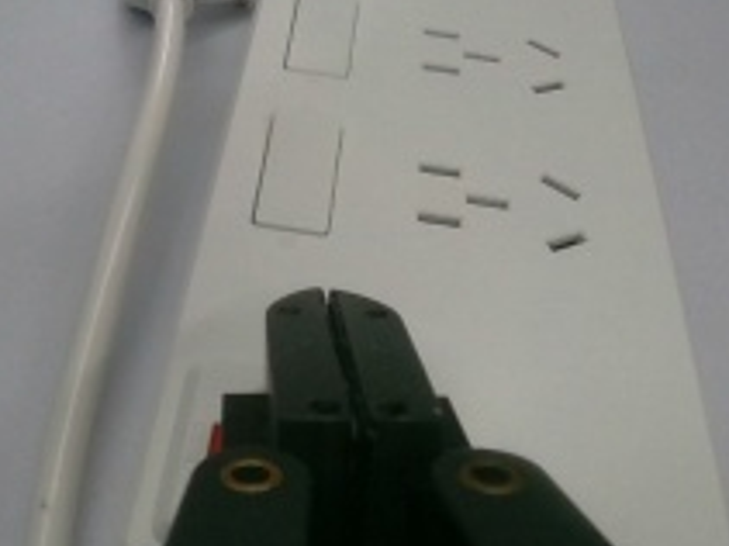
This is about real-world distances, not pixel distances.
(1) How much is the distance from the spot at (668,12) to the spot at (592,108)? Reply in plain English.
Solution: They're about 100 mm apart.
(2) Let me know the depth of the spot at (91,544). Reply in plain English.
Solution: That's 115 mm.
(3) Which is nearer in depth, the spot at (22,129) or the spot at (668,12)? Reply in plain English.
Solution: The closer one is the spot at (22,129).
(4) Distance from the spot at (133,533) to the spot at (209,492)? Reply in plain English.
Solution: My estimate is 20 mm.
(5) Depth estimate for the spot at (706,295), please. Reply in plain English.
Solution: Around 176 mm.
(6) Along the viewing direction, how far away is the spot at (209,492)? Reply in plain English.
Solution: Roughly 66 mm.
